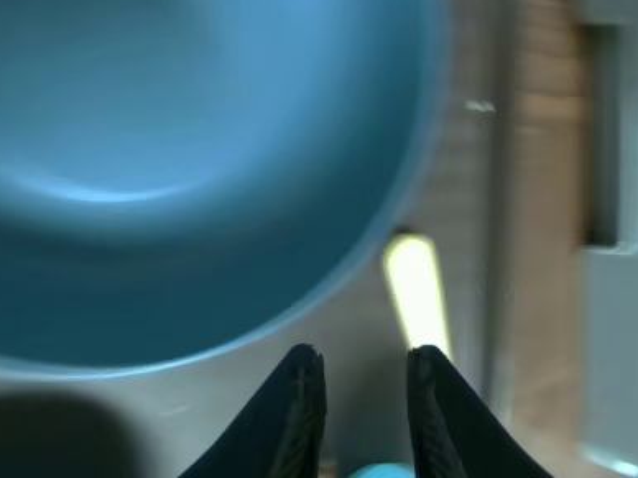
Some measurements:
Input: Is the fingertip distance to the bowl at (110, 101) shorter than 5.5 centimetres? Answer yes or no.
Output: no
